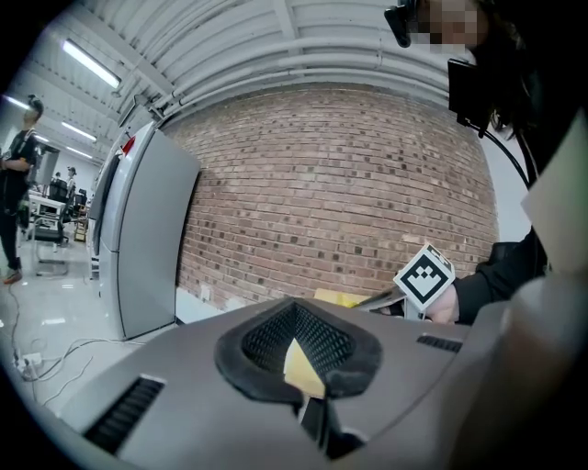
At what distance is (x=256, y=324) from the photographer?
0.070 metres

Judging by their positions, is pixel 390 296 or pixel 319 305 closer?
pixel 319 305

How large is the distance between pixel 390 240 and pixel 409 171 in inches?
19.57

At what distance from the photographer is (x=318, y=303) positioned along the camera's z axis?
10.0 centimetres

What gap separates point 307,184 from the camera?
858 millimetres

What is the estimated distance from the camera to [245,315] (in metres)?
0.082

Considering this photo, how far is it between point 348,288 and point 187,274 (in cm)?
124.8

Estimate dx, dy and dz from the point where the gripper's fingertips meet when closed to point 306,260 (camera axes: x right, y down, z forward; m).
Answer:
(0.074, 0.107, 0.695)

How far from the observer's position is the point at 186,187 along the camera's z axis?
0.958 m

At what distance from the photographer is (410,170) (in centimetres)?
71.6

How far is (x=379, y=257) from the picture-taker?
2.337 ft

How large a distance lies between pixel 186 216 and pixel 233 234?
596mm

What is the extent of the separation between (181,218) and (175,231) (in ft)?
0.379

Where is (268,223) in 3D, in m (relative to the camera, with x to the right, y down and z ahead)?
(-0.153, -0.063, 0.884)

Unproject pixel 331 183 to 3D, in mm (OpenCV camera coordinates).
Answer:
(242, -315, 825)

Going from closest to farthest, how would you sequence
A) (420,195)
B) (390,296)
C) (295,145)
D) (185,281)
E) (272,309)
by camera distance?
(272,309) < (390,296) < (420,195) < (295,145) < (185,281)

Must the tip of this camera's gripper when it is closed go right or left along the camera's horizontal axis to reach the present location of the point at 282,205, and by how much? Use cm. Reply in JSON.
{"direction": "left", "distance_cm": 7.2}

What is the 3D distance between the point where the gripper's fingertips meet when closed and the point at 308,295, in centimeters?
74.1

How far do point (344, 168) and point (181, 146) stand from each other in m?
1.900

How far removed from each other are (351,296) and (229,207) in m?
0.993

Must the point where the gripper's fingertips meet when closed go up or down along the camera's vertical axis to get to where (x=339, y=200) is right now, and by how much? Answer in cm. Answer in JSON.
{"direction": "up", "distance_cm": 25.1}

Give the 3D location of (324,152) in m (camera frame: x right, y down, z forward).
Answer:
(0.220, -0.550, 0.858)

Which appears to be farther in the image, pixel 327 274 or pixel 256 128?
pixel 256 128

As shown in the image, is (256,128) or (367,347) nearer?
(367,347)

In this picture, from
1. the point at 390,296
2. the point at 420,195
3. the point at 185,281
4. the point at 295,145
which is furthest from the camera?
the point at 185,281

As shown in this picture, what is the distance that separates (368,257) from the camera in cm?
72.7

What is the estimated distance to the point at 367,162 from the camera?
2.579 ft
